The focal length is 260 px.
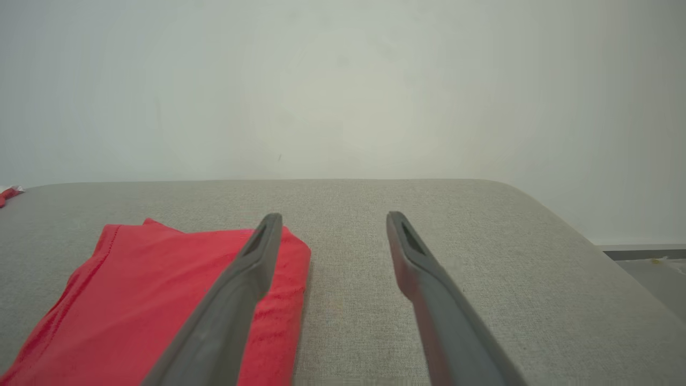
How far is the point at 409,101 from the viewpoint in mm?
573

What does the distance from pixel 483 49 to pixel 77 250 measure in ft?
2.437

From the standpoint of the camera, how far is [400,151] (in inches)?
24.61

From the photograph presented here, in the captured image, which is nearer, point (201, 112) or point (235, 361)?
point (235, 361)

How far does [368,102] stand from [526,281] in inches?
18.13

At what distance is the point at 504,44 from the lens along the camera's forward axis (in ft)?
1.693

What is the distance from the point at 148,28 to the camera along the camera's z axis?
0.519 metres

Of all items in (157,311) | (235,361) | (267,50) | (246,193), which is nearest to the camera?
(235,361)

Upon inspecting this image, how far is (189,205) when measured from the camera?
39.4cm

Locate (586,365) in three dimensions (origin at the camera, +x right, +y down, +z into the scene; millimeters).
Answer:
(187, 120, 193)

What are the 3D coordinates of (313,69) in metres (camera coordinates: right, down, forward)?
(-0.064, -0.299, 0.549)

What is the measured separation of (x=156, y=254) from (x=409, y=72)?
54.9 cm

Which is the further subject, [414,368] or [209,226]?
[209,226]

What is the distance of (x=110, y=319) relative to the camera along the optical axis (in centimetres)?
19.4

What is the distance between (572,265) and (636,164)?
59.6 cm

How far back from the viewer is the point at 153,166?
2.153 ft

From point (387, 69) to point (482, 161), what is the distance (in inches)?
12.25

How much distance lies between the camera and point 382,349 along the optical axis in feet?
0.682

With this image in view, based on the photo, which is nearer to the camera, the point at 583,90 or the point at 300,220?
the point at 300,220

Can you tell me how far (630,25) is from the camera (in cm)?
48.4

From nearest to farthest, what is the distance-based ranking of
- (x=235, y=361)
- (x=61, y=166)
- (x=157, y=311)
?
(x=235, y=361) < (x=157, y=311) < (x=61, y=166)

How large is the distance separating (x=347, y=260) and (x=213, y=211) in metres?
0.217

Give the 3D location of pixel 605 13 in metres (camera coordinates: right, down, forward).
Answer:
(0.512, -0.388, 0.479)
